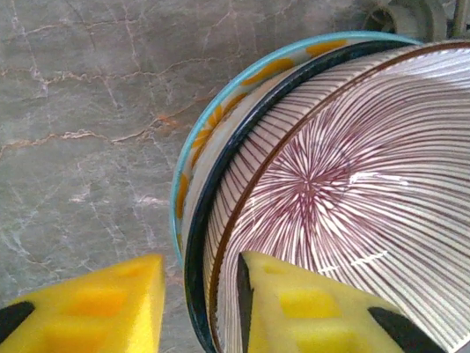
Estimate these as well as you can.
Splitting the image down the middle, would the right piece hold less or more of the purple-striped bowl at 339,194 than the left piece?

more

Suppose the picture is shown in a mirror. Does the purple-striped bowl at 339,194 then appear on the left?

yes

